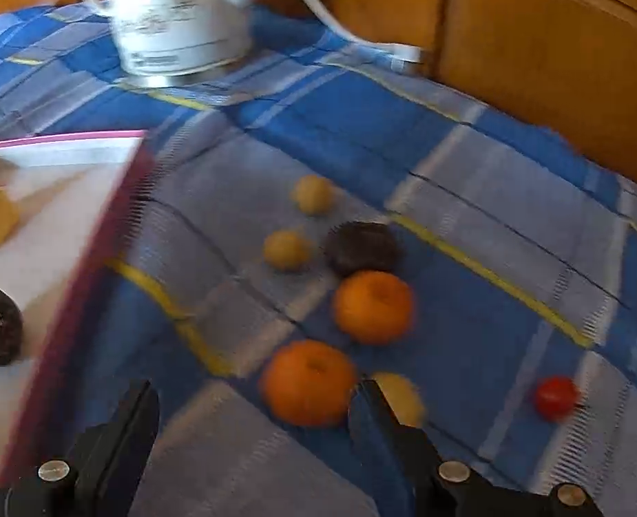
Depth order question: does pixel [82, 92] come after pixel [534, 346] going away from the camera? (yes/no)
yes

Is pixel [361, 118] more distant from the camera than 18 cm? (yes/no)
yes

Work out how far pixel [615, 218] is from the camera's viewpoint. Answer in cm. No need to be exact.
about 31 cm

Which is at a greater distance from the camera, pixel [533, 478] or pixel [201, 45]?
pixel [201, 45]

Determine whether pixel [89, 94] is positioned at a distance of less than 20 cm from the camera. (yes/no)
no

